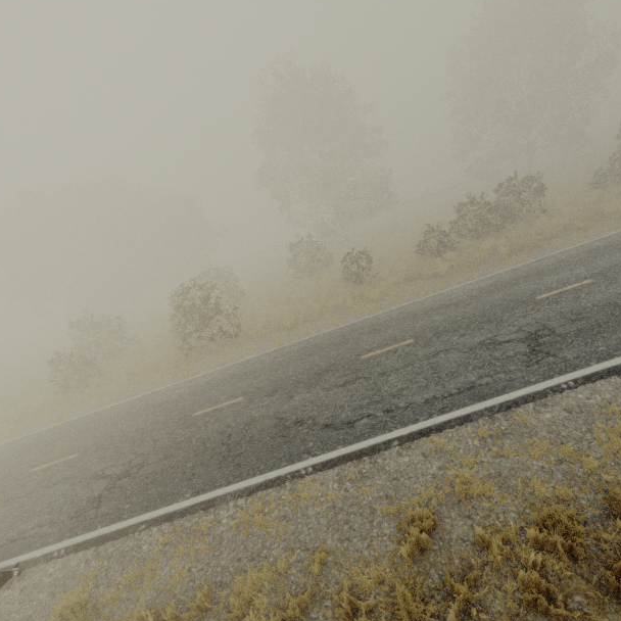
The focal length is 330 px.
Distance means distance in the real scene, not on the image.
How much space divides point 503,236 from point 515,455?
15924mm

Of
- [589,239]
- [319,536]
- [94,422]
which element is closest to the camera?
[319,536]

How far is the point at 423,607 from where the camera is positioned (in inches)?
155

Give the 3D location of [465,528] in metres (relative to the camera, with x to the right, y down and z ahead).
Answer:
(2.39, 3.37, 4.98)

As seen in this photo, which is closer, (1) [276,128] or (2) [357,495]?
(2) [357,495]

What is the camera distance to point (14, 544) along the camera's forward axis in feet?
26.0

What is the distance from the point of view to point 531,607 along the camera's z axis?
392cm

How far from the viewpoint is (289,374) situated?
11176mm

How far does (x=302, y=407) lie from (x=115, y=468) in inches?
224

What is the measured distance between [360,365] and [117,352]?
19150 mm

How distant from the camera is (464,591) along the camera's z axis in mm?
4036

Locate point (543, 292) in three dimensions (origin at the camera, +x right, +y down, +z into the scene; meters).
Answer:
(7.55, -0.57, 10.47)

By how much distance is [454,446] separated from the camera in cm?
644

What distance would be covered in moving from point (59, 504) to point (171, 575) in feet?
16.7

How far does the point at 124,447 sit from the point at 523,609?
418 inches

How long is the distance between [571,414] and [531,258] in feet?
33.6

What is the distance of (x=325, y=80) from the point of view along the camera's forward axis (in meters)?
31.5

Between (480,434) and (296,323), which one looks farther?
(296,323)

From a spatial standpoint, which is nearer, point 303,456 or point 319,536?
point 319,536

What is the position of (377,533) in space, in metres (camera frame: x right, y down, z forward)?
(1.11, 3.71, 5.37)

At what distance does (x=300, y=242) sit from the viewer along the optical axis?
25.1 metres

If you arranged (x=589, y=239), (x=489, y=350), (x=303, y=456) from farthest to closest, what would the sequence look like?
(x=589, y=239) > (x=489, y=350) > (x=303, y=456)

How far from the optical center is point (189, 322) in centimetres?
1742
